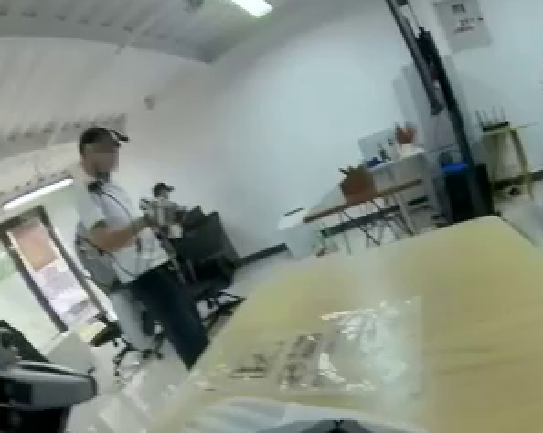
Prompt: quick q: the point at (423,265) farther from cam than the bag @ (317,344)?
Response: yes

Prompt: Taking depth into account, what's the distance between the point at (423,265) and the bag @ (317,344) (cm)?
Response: 23.0 cm

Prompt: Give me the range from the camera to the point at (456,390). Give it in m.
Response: 0.174 m

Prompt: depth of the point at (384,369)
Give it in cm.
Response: 24.4 cm

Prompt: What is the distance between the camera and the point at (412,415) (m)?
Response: 0.175 m

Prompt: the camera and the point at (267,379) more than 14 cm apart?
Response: yes

